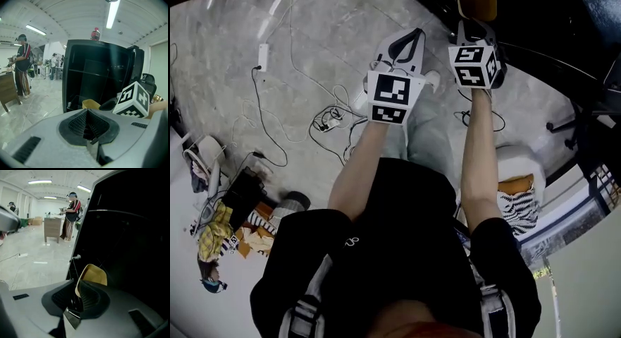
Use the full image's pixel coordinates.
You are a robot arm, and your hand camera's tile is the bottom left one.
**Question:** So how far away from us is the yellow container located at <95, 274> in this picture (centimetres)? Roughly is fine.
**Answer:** 27 cm.

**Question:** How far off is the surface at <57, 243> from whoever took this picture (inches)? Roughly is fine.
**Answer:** Its depth is about 59 in.

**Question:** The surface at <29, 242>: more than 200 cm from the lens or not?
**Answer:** no

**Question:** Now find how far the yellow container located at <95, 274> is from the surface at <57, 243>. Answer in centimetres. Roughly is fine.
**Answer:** 158 cm or so.

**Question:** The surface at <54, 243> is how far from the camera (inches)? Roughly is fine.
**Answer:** I'd say 56 in.

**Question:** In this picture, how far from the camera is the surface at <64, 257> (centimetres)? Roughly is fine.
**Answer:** About 115 cm.

